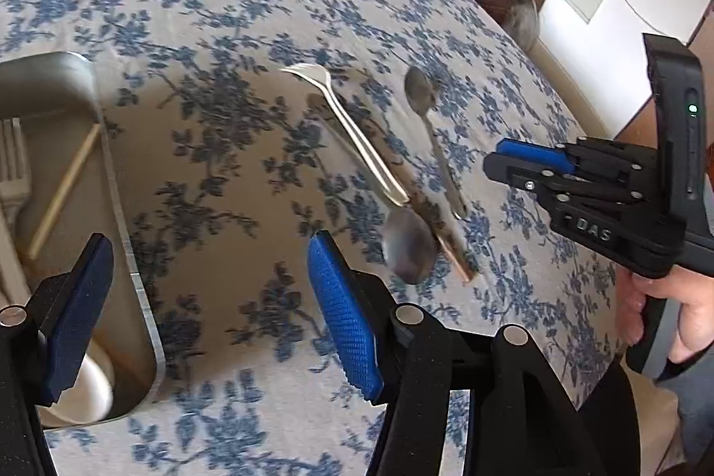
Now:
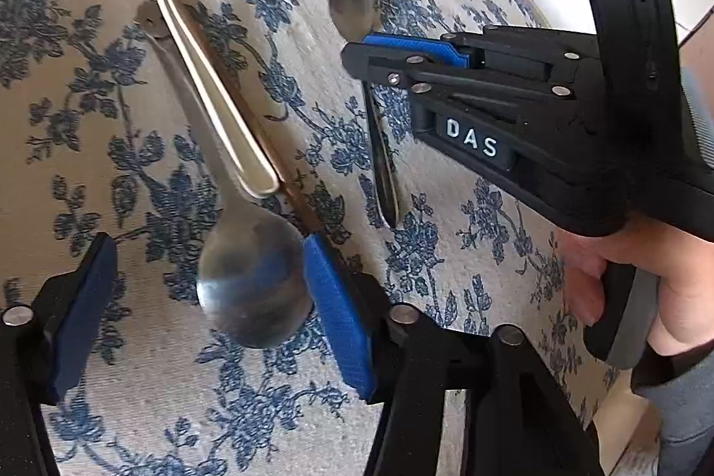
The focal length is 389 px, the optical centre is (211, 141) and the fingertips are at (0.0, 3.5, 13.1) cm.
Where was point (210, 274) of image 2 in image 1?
[390, 242]
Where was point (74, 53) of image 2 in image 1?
[278, 128]
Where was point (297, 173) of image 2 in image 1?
[413, 192]
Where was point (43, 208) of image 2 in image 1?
[290, 220]
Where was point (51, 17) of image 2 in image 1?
[253, 103]
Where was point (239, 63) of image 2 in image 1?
[371, 133]
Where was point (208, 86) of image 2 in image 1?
[365, 148]
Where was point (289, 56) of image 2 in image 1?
[396, 126]
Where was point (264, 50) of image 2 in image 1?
[382, 124]
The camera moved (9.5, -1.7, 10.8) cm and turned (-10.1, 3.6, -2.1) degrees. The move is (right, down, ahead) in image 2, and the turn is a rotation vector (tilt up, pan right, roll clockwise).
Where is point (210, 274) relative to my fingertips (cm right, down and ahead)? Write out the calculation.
In image 1: (390, 242)
Lens distortion: too large to triangulate
Depth by eye ≈ 12.1 cm
Right of the camera ≈ 0.0 cm
Down from the camera ≈ 4.3 cm
Offset = (right, down, depth) - fingertips = (0.0, 4.3, 12.1) - (0.0, 3.5, 13.1) = (0.0, 0.8, -1.0) cm
Would closing now pinch that exact spot? yes
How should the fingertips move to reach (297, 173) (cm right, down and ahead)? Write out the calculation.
In image 1: (413, 192)
Lens distortion: too large to triangulate
Depth by eye ≈ 15.7 cm
Right of the camera = (x - centre x) · depth / focal length = (297 - 211) · 15.7 / 389 = 3.5 cm
Down from the camera = (y - centre y) · depth / focal length = (173 - 141) · 15.7 / 389 = 1.3 cm
Offset = (right, down, depth) - fingertips = (3.5, 1.3, 15.7) - (0.0, 3.5, 13.1) = (3.5, -2.2, 2.6) cm
Would closing now pinch that exact spot? no
